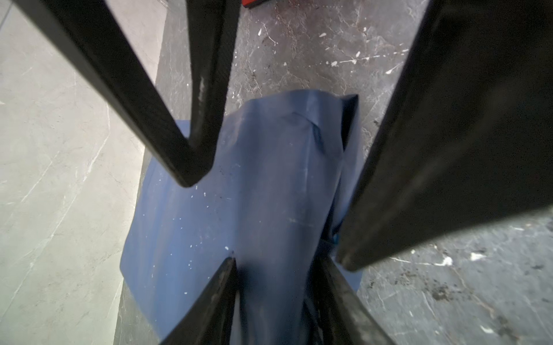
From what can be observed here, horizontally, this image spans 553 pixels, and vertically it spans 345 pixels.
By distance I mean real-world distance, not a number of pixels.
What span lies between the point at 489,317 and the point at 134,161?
0.561 m

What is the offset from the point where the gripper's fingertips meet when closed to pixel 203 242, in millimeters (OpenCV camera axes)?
(-41, -10, 14)

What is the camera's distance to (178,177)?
0.078 m

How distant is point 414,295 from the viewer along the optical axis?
0.110 meters

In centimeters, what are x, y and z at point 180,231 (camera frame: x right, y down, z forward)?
(-6.3, 4.1, 12.7)

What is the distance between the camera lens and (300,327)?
76 millimetres

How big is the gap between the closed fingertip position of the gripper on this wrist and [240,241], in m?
0.024

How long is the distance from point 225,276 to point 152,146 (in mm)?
57

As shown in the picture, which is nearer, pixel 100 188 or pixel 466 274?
pixel 466 274

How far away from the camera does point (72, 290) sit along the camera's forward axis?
0.336 metres

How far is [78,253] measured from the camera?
1.153 feet

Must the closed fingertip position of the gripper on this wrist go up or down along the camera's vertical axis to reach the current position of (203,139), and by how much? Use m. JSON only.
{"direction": "up", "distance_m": 0.061}

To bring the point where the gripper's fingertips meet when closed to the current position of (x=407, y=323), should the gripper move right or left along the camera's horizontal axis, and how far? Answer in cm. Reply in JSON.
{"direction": "right", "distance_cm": 7.4}

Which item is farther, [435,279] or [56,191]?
[56,191]

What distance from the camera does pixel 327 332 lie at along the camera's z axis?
0.265 feet

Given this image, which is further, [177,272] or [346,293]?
[177,272]

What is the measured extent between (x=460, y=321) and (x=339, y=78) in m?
0.168

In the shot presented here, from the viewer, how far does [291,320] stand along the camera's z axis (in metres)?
0.075

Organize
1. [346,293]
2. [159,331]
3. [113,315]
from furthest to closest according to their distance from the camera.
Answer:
[113,315] → [159,331] → [346,293]

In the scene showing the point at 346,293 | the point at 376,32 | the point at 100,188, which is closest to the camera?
the point at 346,293

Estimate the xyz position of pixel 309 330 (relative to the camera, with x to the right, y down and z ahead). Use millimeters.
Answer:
(14, 65, 80)

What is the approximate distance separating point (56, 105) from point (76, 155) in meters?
0.095

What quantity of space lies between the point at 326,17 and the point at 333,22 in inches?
0.49

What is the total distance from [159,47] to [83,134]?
0.282m

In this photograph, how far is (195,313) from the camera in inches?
2.49

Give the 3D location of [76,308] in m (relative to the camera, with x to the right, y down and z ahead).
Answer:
(-0.346, 0.234, 0.335)

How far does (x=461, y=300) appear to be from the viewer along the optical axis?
0.325 feet
